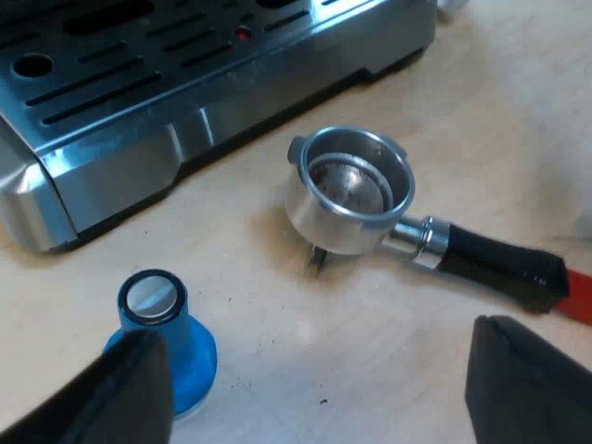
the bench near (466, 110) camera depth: 0.418 m.
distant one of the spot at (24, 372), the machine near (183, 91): The machine near (183, 91).
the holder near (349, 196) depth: 0.292 m.
